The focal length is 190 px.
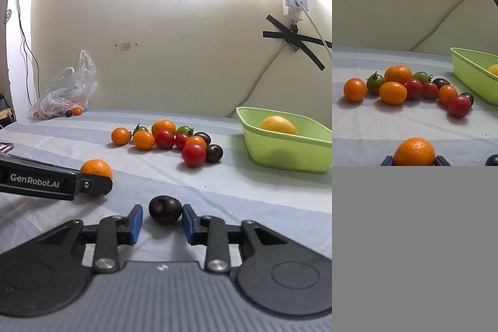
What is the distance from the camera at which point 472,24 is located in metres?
0.57

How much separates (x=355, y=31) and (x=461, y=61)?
0.970 feet

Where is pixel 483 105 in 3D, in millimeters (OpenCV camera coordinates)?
(113, 35, 305)

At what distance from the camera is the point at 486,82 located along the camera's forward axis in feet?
0.99

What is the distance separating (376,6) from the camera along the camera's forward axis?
477 millimetres

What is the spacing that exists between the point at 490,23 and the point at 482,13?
0.161ft

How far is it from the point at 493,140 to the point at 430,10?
41.3cm

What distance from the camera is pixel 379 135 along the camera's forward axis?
19.4 cm

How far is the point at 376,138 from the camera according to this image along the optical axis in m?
0.19

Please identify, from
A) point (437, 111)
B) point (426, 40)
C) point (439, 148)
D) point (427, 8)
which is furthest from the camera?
point (426, 40)

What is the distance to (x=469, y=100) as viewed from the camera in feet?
0.83

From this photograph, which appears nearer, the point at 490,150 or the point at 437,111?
the point at 490,150

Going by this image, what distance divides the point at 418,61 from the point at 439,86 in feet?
0.56

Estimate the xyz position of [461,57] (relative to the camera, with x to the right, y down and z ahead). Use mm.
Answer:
(85, -49, 349)

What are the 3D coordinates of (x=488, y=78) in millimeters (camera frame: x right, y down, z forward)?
(116, -11, 295)

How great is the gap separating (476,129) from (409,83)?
10.8cm

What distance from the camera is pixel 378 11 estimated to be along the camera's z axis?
0.48 metres

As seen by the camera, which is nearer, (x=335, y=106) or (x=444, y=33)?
(x=335, y=106)

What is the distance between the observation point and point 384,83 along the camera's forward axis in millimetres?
264

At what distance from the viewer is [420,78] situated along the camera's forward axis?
11.61 inches

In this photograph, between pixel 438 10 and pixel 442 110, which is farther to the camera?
pixel 438 10

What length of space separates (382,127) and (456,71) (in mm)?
233

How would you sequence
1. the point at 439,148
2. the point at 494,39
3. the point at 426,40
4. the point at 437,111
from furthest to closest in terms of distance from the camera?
the point at 494,39 → the point at 426,40 → the point at 437,111 → the point at 439,148
